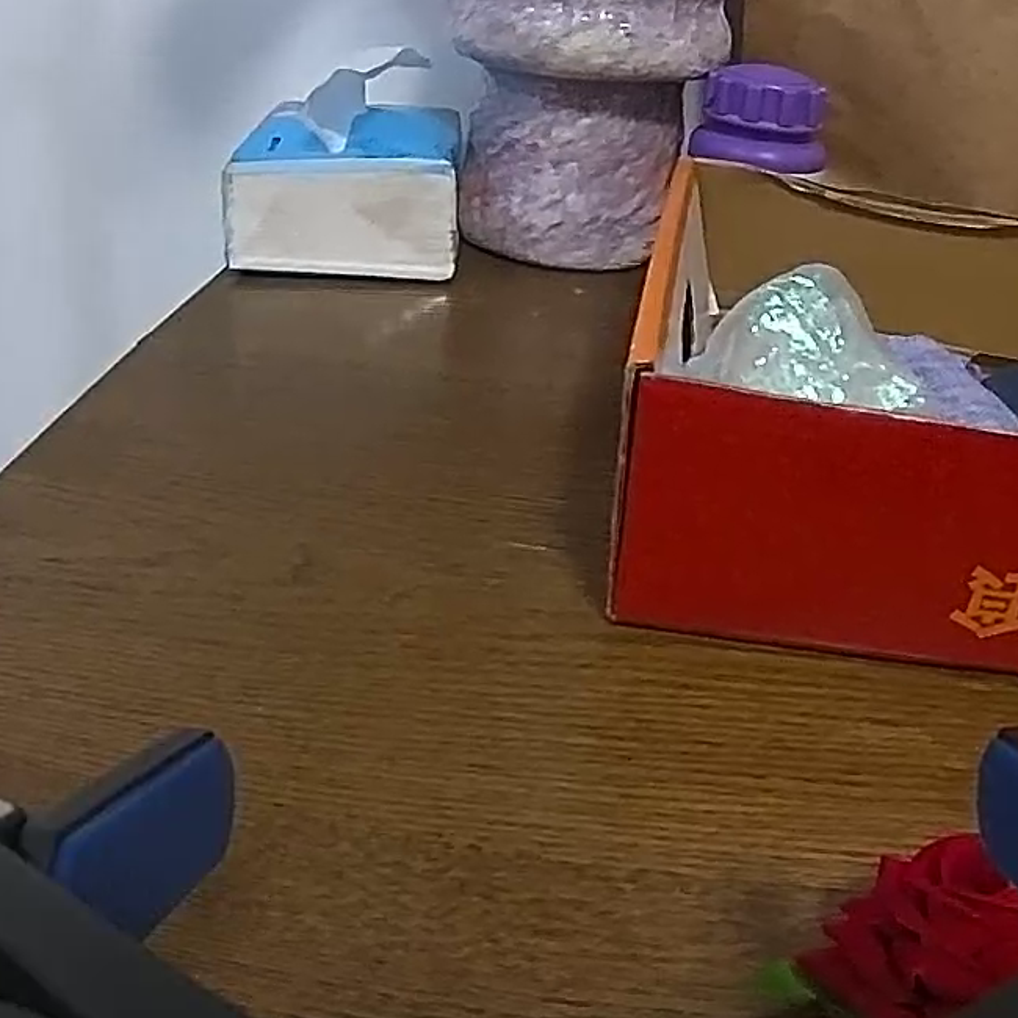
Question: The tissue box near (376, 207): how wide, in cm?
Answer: About 7cm

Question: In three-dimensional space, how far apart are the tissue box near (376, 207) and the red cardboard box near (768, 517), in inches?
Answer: About 11in

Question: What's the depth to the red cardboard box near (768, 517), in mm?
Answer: About 272mm

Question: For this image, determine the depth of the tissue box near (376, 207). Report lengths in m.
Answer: About 0.49m

